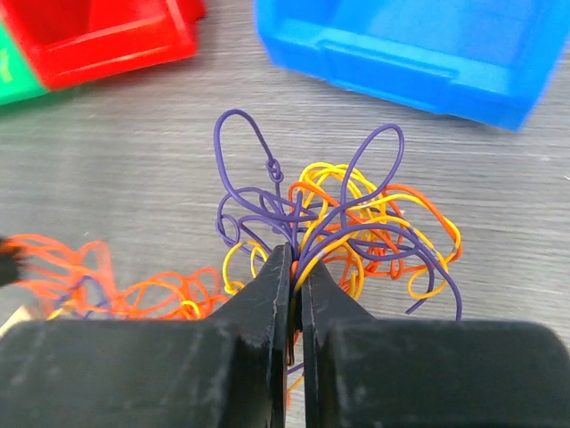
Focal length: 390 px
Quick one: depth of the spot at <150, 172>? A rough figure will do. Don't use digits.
Twenty-eight centimetres.

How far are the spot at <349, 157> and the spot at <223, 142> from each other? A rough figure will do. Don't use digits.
Nine centimetres.

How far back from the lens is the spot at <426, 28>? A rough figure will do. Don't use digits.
Twenty-five centimetres.

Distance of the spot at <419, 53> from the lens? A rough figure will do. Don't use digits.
Nineteen centimetres.

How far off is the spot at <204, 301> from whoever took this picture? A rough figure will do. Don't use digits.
Twenty-four centimetres.

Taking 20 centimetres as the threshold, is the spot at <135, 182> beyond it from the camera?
Yes.

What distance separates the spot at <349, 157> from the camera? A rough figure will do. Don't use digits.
Twenty-four centimetres.

